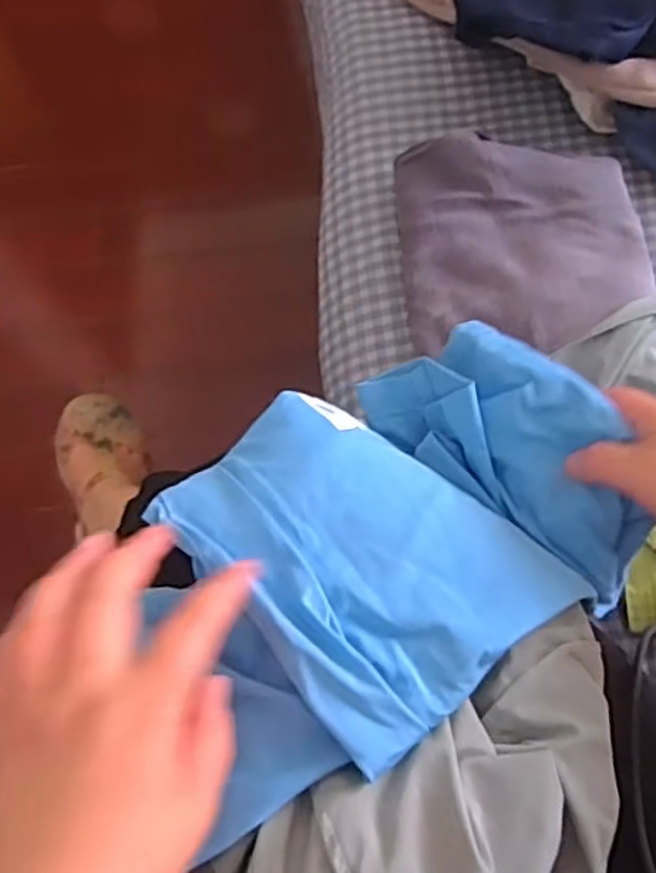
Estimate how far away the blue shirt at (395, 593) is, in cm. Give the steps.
Endpoints: (598, 391), (196, 864)
Physical span ≈ 33.1 cm
Apparent span = √((598 - 196)² + (864 - 391)²) = 621 px
Focal length ≈ 820 px
Depth = focal length · physical span / apparent span = 820 · 33.1 / 621 = 43.7 cm
